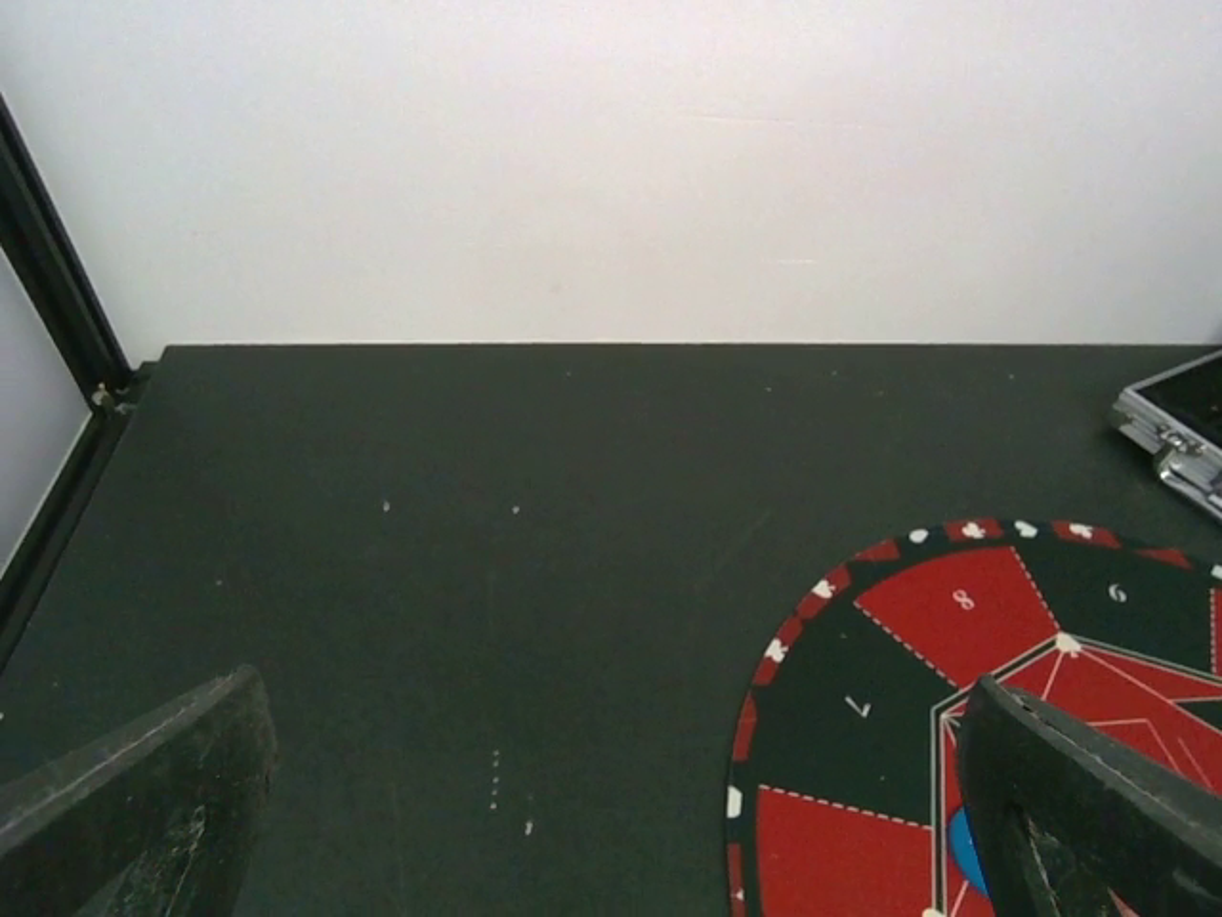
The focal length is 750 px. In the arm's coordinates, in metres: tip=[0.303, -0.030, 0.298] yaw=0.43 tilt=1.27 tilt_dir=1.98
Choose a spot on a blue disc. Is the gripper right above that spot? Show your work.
Blue disc: pixel (957, 851)
Going straight down, the gripper lands: below the picture
Gap right in the picture ≈ 0.191 m
Gap up in the picture ≈ 0.094 m
Picture right, in the arm's axes = (cos(yaw), sin(yaw)) = (cos(0.43), sin(0.43)) = (0.909, 0.417)
Picture up, in the arm's axes = (-sin(yaw), cos(yaw)) = (-0.417, 0.909)
Move = gap right × picture right + gap up × picture up = 0.191 × (0.909, 0.417) + 0.094 × (-0.417, 0.909) = (0.134, 0.165) m
Target = tip + move = (0.303, -0.030) + (0.134, 0.165) = (0.437, 0.135) m
Distance to move = √(0.134² + 0.165²) = 0.213 m
Lined up (within 0.02 m)? 0.213 ≥ 0.02, so no
